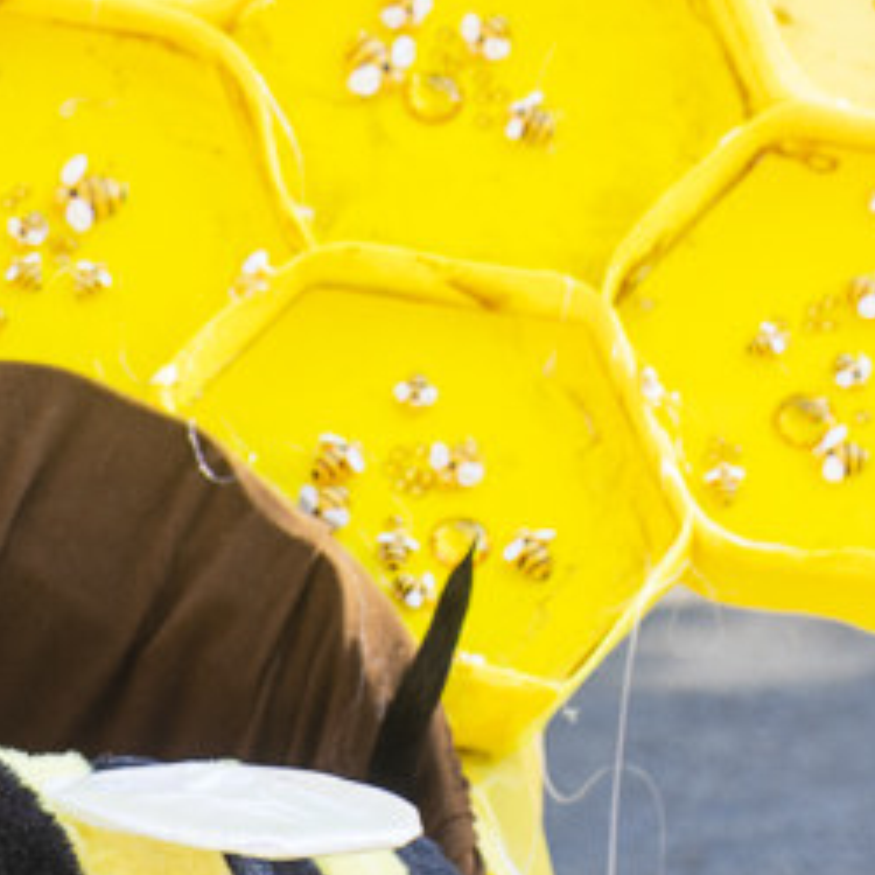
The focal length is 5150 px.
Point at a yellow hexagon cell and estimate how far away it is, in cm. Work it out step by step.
Pixel: (509, 43)
Opposite edges: (264, 78), (754, 8)
Apparent size = √((754 - 264)² + (78 - 8)²) = 495 px
Actual size ≈ 17.9 cm
Distance = focal length × actual size / apparent size = 5150 × 17.9 / 495 = 186.2 cm
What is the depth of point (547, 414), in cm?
183.4
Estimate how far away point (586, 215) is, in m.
1.865
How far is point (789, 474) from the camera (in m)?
1.842
